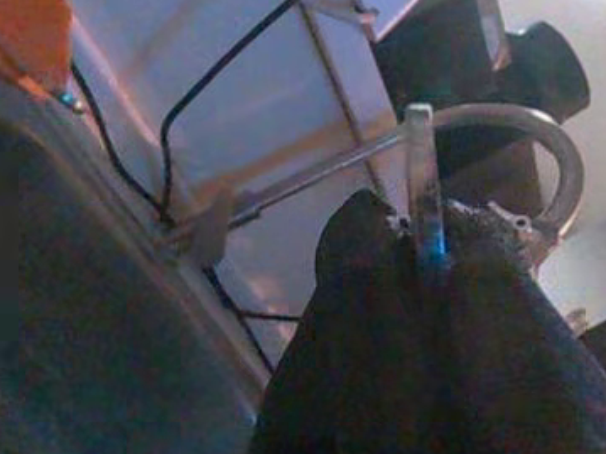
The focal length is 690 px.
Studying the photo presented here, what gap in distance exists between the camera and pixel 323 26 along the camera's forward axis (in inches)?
21.21

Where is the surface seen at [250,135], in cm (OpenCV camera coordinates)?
(-4.5, -7.9, 59.3)

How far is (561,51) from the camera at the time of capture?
75.1 centimetres

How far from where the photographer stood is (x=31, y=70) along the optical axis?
275 mm

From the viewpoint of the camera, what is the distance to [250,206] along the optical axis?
56.9 centimetres

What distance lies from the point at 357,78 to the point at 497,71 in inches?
8.93

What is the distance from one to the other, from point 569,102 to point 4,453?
65.0 centimetres

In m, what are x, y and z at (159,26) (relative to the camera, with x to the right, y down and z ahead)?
(-0.108, -0.152, 0.516)

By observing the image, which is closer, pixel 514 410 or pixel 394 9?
pixel 514 410

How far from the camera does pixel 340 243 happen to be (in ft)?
0.276

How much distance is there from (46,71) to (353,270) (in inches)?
10.30

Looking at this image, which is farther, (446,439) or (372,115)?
(372,115)

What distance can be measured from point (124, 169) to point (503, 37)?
0.426m

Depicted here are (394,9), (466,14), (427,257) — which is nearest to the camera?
(427,257)

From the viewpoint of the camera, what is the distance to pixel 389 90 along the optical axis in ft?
2.211

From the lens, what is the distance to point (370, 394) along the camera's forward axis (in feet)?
0.211

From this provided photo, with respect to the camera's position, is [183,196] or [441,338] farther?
[183,196]

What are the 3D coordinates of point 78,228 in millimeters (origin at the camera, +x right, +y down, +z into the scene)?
(-159, 0, 501)

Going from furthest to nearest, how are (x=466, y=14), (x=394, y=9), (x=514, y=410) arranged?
1. (x=466, y=14)
2. (x=394, y=9)
3. (x=514, y=410)

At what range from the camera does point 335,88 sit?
580 mm

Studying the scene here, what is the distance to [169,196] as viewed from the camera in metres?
0.588
